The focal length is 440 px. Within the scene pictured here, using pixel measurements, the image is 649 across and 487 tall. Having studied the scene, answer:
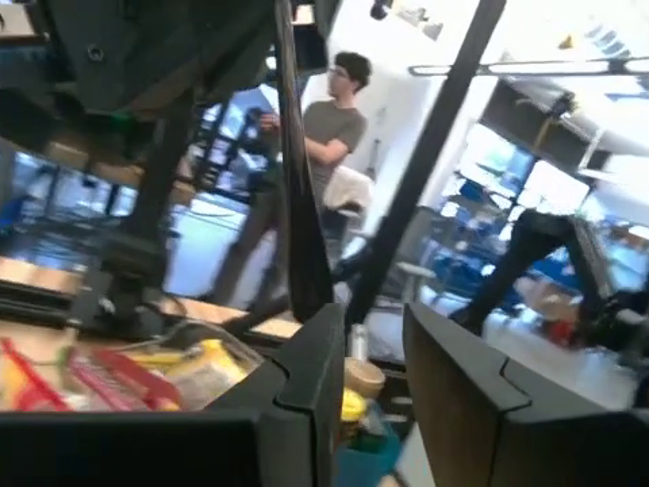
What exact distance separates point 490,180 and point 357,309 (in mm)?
4277

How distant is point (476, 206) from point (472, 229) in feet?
0.80

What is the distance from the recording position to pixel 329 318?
0.307 ft

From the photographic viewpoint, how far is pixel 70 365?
373 mm

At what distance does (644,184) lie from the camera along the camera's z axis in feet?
13.92

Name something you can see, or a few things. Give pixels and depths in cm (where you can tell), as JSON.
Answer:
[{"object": "packets", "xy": [107, 372], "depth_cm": 37.3}, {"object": "person", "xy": [315, 135]}]

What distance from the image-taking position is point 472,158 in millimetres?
4548

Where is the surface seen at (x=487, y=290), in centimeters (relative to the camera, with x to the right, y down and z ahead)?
(27.6, 7.9, 73.1)

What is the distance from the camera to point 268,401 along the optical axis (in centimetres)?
6.0

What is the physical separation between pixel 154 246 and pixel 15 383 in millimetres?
292

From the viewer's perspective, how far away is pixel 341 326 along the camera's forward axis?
0.09m

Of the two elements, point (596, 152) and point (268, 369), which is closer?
point (268, 369)

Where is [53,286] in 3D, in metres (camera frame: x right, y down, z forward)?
(-0.421, 0.066, 0.690)

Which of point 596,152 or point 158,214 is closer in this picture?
point 158,214

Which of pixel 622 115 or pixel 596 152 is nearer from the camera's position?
pixel 622 115

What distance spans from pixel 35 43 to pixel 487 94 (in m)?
4.87

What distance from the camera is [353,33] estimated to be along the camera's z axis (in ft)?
12.74

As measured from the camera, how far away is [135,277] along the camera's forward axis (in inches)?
23.79
